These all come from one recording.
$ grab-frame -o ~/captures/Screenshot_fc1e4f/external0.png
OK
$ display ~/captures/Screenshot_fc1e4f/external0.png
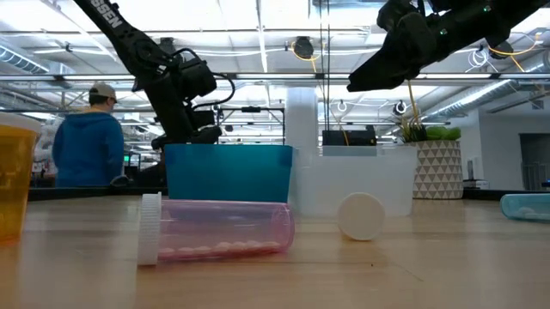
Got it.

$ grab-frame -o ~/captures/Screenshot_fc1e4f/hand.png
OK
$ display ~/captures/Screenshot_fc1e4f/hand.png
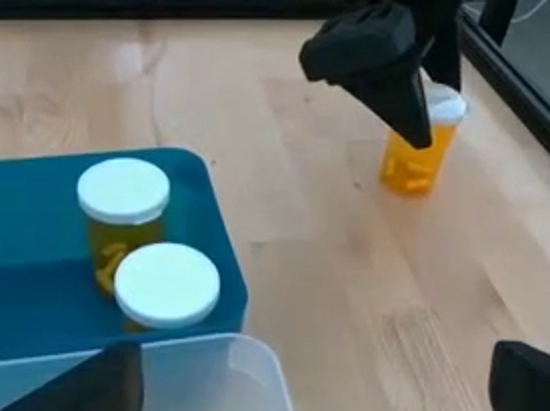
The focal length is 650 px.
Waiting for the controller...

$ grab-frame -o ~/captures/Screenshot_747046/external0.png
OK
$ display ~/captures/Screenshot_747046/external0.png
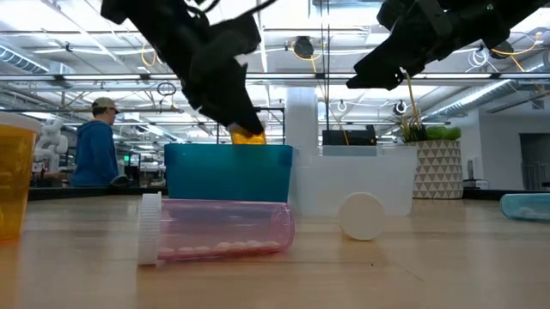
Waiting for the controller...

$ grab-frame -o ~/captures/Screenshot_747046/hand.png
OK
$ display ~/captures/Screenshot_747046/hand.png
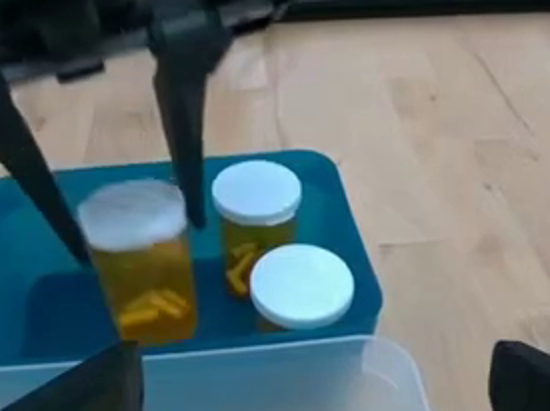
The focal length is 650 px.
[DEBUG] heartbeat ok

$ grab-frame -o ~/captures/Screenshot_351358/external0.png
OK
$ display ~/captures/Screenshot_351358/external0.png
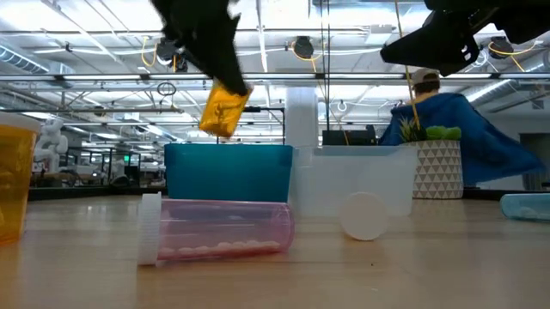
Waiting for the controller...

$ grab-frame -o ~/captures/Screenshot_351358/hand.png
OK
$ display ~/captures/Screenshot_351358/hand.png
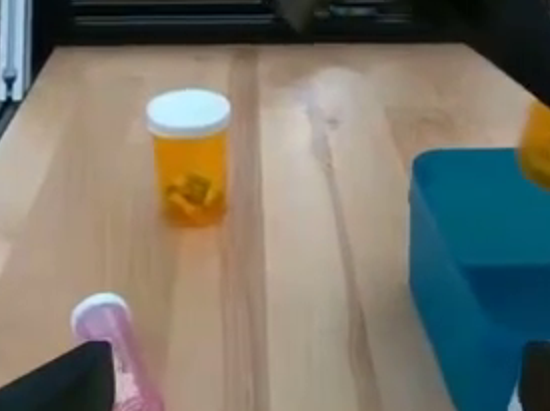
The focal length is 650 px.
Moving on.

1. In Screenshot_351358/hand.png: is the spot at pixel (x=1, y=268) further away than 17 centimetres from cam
Yes.
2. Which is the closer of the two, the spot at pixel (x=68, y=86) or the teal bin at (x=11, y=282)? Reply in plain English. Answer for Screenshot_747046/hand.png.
The teal bin at (x=11, y=282) is closer to the camera.
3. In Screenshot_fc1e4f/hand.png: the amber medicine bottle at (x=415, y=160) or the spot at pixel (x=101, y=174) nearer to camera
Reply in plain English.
The spot at pixel (x=101, y=174) is nearer.
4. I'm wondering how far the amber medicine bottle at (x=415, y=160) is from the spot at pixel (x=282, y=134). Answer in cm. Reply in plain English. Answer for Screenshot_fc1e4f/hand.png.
Just about 10.4 centimetres.
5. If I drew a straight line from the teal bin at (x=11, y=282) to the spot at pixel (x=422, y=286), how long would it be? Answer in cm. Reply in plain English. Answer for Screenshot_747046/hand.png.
Just about 22.7 centimetres.
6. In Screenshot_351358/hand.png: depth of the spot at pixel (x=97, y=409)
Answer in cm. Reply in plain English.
The spot at pixel (x=97, y=409) sits about 9.4 centimetres away.
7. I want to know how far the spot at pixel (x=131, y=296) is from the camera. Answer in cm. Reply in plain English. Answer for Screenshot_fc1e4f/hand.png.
About 26.5 centimetres.
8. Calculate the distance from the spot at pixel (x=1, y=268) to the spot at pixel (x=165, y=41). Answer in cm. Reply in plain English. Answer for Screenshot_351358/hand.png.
They're about 31.9 centimetres apart.
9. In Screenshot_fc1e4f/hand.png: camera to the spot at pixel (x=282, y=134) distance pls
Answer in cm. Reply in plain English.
Estimated at 49.1 centimetres.
